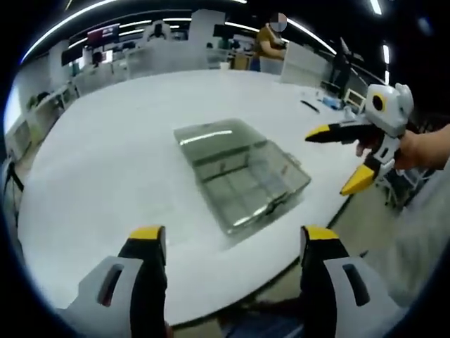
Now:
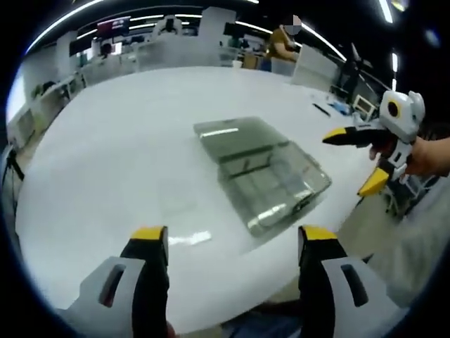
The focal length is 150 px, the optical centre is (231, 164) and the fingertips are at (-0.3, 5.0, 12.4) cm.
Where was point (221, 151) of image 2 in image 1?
[197, 154]
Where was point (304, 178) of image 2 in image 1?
[283, 177]
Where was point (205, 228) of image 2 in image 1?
[182, 229]
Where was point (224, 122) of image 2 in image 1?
[203, 126]
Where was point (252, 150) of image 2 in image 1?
[227, 152]
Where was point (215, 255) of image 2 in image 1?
[192, 254]
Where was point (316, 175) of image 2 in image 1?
[294, 174]
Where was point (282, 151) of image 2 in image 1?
[260, 152]
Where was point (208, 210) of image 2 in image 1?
[185, 212]
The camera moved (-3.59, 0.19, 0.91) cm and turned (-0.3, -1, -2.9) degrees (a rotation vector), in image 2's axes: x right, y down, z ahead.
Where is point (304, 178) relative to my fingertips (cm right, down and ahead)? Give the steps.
Match in image 1: (283, 177)
Lens distortion: too large to triangulate
Estimated depth ≈ 27.0 cm
Right of the camera ≈ 14.5 cm
Down from the camera ≈ 2.9 cm
From the fingertips = (right, down, depth) - fingertips = (14.5, 2.9, 27.0) - (-0.3, 5.0, 12.4) = (14.8, -2.1, 14.6) cm
Between the fingers? no
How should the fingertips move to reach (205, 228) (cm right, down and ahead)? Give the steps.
Match in image 1: (182, 229)
Lens distortion: too large to triangulate
Estimated depth ≈ 18.4 cm
Right of the camera ≈ -3.4 cm
Down from the camera ≈ 8.6 cm
From the fingertips = (right, down, depth) - fingertips = (-3.4, 8.6, 18.4) - (-0.3, 5.0, 12.4) = (-3.1, 3.6, 6.0) cm
Between the fingers? no
